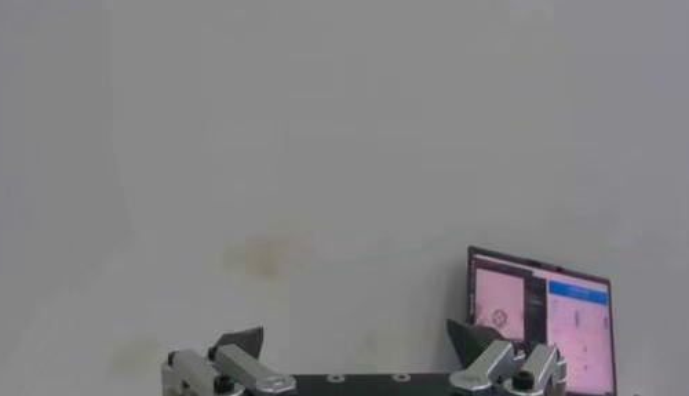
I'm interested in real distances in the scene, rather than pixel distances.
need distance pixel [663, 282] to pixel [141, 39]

Around 1197 mm

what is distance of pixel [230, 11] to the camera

Around 751 mm

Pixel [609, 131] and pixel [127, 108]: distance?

Around 980 mm

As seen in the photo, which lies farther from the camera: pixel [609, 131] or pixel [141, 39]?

Pixel [609, 131]

